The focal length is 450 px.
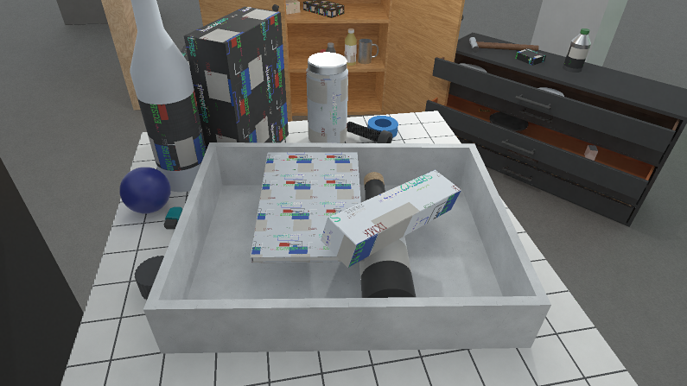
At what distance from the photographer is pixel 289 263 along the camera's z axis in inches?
22.90

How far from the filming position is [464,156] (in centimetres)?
68.4

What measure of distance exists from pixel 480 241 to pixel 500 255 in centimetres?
6.9

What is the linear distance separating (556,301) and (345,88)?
17.48 inches

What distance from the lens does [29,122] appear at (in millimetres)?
2251

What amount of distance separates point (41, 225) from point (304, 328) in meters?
1.616

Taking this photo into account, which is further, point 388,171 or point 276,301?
point 388,171

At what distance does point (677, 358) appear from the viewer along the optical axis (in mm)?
1288

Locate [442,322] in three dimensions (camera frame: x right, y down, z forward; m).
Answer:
(0.101, 0.133, 0.462)

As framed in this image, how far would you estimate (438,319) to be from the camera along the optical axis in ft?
1.503

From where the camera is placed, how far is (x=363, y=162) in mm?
687

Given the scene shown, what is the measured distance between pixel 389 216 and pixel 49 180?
6.142 ft

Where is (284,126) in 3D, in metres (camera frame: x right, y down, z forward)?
(-0.106, -0.120, 0.810)

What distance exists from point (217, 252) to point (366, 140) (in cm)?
35.8

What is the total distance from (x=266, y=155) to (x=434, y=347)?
1.182 ft

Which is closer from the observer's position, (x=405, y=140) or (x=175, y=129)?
(x=175, y=129)

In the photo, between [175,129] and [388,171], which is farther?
[388,171]

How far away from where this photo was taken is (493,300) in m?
0.452

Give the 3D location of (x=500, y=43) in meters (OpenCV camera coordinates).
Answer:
(0.656, -0.624, 1.853)

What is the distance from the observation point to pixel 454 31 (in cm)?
176.5

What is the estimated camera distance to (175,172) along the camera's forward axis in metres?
0.674

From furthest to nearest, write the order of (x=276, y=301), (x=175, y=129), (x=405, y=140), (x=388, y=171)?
(x=405, y=140)
(x=388, y=171)
(x=175, y=129)
(x=276, y=301)

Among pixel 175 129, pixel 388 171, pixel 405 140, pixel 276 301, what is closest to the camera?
pixel 276 301
